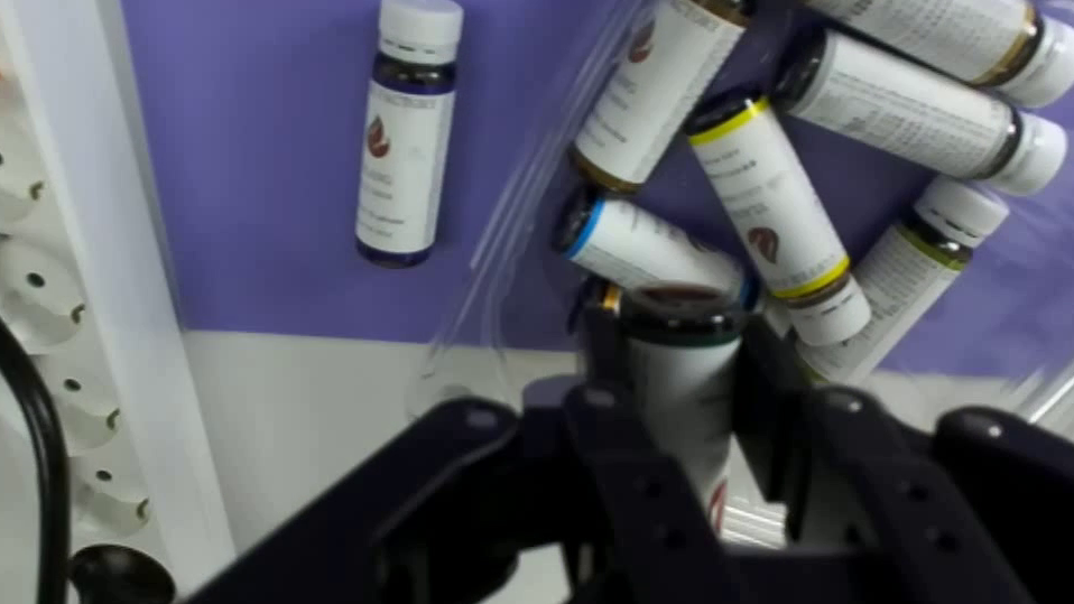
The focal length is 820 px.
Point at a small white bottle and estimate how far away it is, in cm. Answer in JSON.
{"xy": [915, 261], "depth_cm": 24.3}
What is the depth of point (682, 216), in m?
0.256
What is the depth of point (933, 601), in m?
0.078
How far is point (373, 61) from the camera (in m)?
0.242
